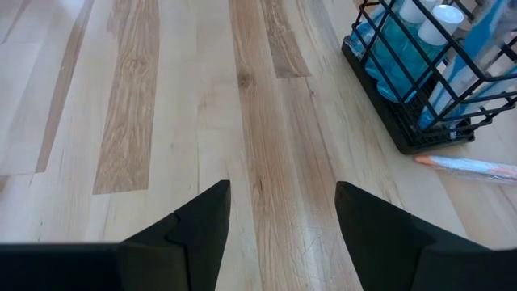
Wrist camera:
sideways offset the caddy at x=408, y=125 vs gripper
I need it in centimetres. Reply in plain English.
Roughly 13.3 centimetres right for the caddy at x=408, y=125.
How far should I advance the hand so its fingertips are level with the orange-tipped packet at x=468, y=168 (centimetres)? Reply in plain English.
12.2 centimetres or so.
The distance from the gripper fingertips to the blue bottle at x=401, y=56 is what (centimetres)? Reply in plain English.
My estimate: 19.6 centimetres.
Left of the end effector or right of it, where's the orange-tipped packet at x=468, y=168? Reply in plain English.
It's right for the orange-tipped packet at x=468, y=168.
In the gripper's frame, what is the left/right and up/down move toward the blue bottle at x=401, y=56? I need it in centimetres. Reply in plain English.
Shift 11.7 centimetres right and 4.9 centimetres up.
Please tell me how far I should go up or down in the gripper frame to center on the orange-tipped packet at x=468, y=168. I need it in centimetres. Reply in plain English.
The gripper should go 4.8 centimetres down.
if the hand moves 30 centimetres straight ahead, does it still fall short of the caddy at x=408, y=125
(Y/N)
N
